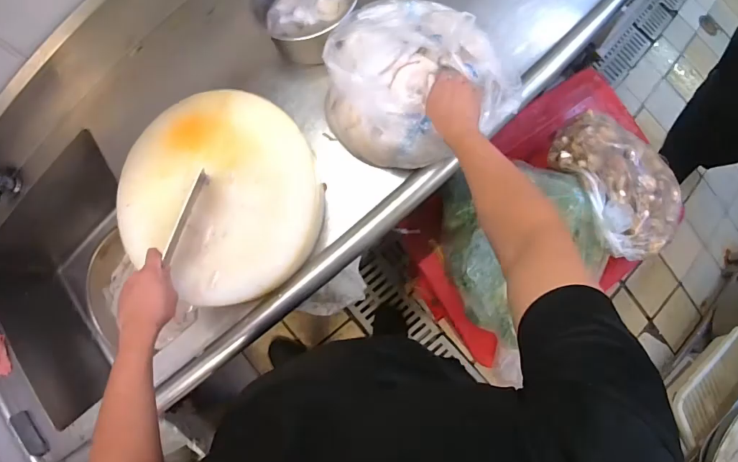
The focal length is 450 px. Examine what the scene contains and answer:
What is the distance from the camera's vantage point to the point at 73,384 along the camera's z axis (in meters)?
1.119

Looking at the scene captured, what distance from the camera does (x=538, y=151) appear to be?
1.012 meters

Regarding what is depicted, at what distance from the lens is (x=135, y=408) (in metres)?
0.446

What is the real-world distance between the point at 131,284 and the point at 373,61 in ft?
1.662

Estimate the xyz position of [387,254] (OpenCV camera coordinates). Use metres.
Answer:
(0.062, 0.078, 1.460)

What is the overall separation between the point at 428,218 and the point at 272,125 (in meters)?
0.403

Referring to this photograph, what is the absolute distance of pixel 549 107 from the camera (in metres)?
0.948

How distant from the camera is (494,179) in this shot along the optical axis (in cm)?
53.8

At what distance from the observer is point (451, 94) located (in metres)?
0.654

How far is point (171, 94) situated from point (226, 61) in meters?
0.151

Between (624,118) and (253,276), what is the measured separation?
3.152 feet

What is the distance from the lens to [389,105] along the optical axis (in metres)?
0.646

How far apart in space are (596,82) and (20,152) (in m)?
1.359

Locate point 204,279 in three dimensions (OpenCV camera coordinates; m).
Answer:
(-0.264, 0.082, 0.681)

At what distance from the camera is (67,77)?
749mm

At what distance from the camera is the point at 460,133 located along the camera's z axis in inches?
24.23

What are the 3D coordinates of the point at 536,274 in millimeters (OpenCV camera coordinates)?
(161, 44, 405)

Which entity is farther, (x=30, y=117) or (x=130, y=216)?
(x=30, y=117)

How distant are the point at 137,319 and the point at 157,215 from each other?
8.29 inches
